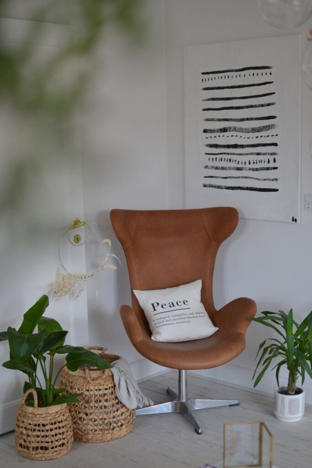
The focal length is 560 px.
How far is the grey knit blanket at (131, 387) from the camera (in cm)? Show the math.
Edges: (112, 362), (141, 408)
Physical span ≈ 26.8 cm
Span in pixels = √((141 - 112)² + (408 - 362)²) = 54 px
Depth = focal length × physical span / span in pixels = 560 × 26.8 / 54 = 277.9 cm
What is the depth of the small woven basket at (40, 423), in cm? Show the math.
Edges: (34, 389), (34, 460)
Physical span ≈ 32.3 cm
Span in pixels = 460 - 389 = 71 px
Depth = focal length × physical span / span in pixels = 560 × 32.3 / 71 = 254.8 cm
